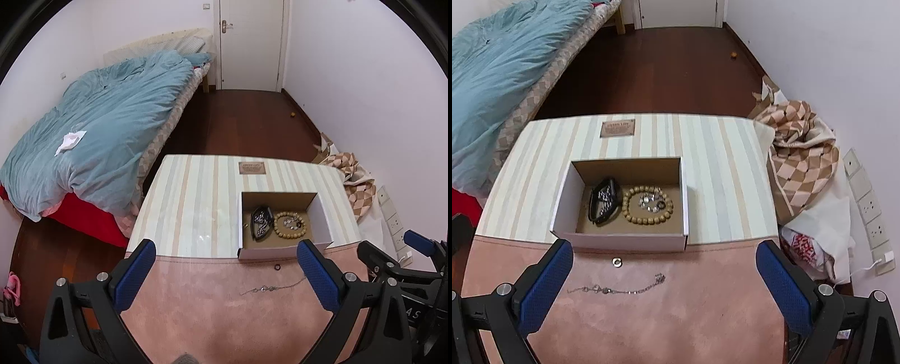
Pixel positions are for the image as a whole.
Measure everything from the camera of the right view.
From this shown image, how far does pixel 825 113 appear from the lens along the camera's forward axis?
2.457 ft

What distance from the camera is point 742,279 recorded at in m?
0.290

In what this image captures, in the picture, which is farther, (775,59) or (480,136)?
(775,59)

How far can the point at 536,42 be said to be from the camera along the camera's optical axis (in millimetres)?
573

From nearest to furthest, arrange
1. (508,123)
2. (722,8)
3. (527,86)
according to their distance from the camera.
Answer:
(508,123)
(527,86)
(722,8)

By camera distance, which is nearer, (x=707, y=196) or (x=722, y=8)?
(x=707, y=196)

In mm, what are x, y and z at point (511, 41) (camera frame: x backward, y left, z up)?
(-571, 638, 552)

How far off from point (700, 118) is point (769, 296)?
1.199ft

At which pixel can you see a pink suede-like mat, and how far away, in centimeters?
(651, 331), 25.1 centimeters

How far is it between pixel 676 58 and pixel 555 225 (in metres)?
1.585

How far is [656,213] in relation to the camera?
1.133 ft

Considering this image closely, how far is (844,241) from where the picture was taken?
1.725ft

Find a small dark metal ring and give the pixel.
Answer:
[617, 262]

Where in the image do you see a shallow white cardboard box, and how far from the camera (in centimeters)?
(622, 199), 35.1 centimeters

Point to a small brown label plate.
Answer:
(617, 128)

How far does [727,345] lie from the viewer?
0.238m

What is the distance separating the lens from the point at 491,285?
0.856 ft

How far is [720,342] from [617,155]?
14.25 inches

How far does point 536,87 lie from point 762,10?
138.4 cm

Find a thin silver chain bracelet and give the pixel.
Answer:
[605, 290]

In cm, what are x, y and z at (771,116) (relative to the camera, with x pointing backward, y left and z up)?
(-71.3, -33.9, 22.5)

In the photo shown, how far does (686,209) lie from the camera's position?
27.5 cm
